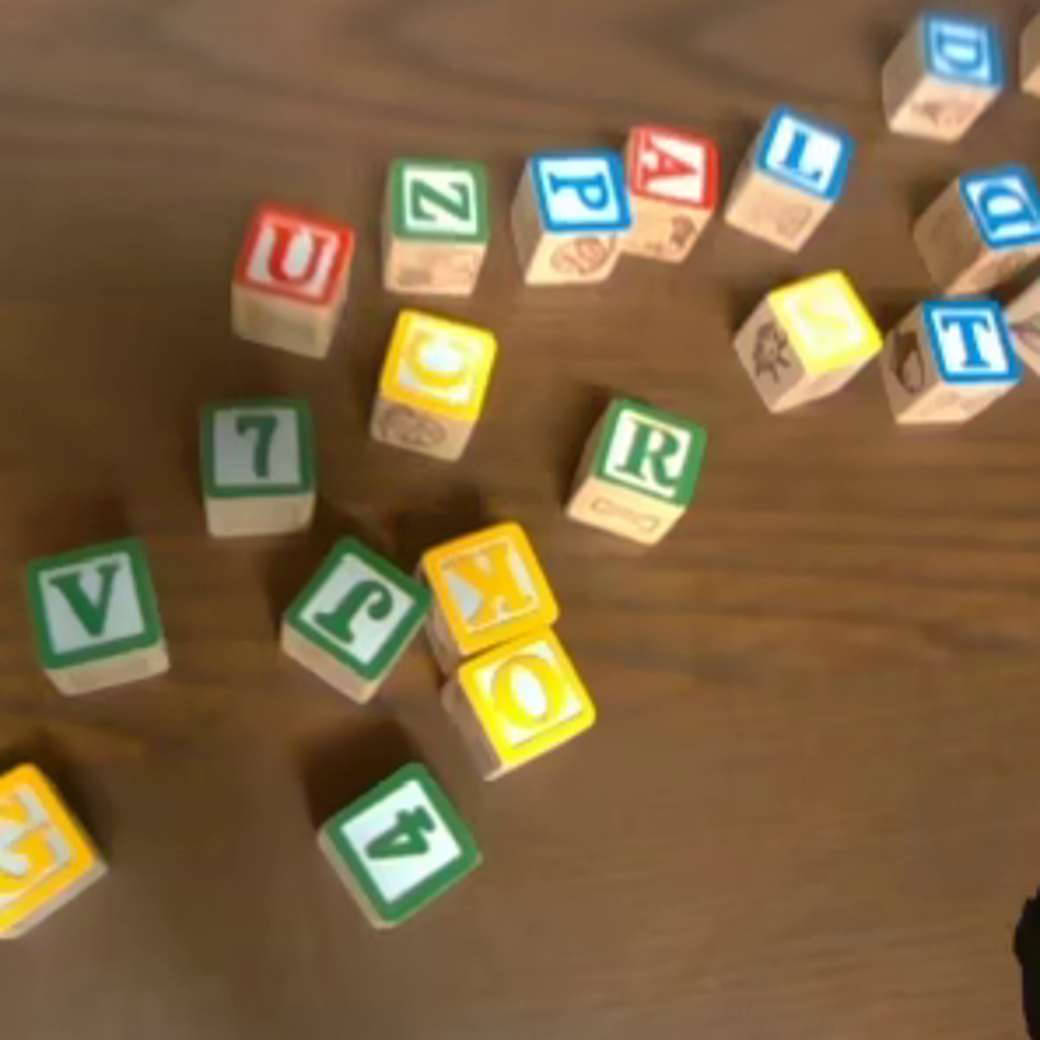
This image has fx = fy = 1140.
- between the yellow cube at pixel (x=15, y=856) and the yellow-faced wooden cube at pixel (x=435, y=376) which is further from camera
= yellow-faced wooden cube
